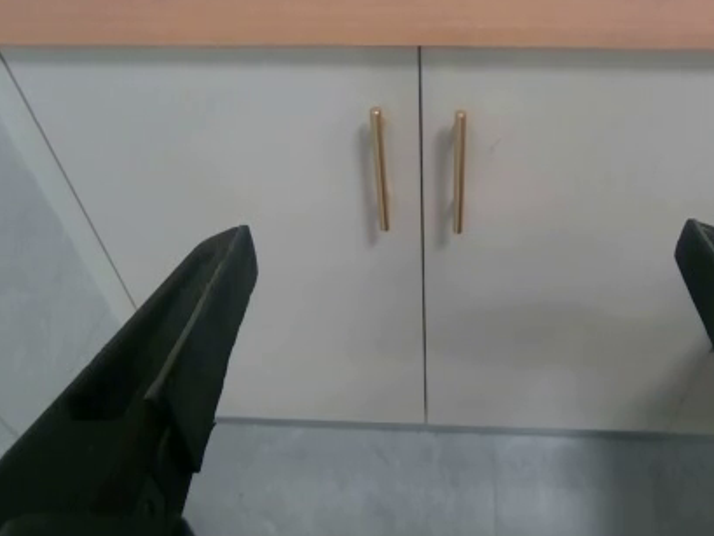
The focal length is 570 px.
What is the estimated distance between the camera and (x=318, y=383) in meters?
0.953

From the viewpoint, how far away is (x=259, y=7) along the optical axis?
1.900 feet

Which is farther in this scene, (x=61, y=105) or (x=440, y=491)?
(x=440, y=491)

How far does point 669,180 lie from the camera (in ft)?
1.948

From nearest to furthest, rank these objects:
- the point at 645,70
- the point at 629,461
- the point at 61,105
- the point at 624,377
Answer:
the point at 645,70 → the point at 61,105 → the point at 624,377 → the point at 629,461

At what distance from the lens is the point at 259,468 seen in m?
1.118

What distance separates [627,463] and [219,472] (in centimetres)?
78.2

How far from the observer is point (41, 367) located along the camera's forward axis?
0.731 meters

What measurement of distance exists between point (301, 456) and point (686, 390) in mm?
717

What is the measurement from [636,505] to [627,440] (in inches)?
5.15

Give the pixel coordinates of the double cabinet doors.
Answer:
[604, 210]

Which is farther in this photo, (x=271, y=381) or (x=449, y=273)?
(x=271, y=381)

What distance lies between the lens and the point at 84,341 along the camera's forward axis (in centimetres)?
81.4

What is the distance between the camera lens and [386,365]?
905 millimetres

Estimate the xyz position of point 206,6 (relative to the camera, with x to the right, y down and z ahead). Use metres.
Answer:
(-0.149, -0.263, 0.590)

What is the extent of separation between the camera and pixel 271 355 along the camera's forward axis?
0.911 metres

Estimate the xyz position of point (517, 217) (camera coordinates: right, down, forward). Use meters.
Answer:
(0.190, -0.061, 0.659)

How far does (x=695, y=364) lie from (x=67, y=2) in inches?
36.61
